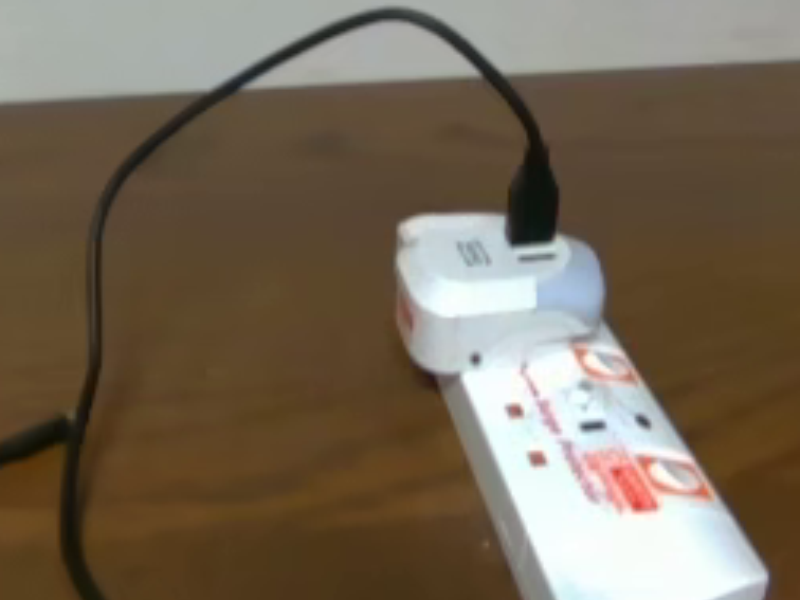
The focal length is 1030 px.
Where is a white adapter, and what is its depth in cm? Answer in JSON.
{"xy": [620, 541], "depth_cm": 27.9}
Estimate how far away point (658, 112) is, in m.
0.581
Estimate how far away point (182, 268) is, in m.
0.450
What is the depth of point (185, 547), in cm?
31.6
